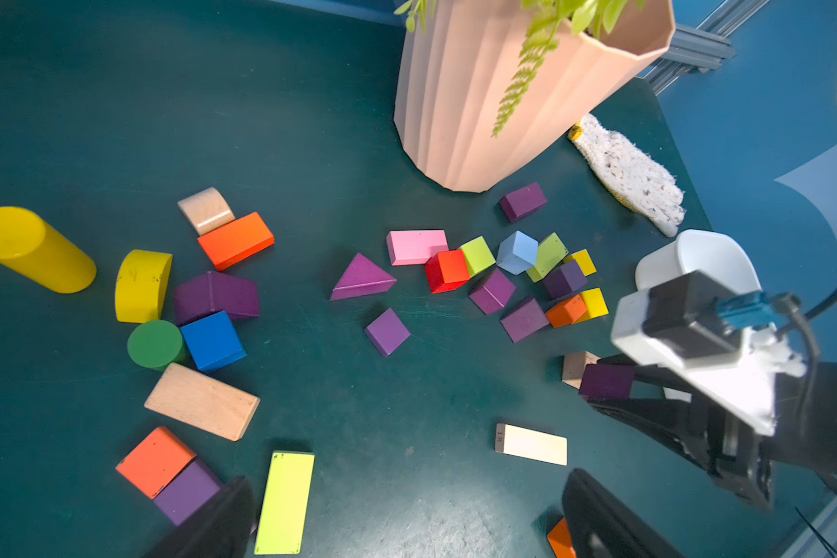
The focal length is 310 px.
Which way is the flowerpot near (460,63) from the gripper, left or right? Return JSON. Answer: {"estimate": "right"}
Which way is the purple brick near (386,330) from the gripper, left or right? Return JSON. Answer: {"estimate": "left"}
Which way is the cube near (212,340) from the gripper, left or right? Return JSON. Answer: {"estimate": "left"}
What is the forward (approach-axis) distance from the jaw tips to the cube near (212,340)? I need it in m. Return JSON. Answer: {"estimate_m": 0.118}
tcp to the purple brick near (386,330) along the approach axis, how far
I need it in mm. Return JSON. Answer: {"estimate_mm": 172}
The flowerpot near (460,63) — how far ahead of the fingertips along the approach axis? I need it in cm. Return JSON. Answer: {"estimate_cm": 21.4}
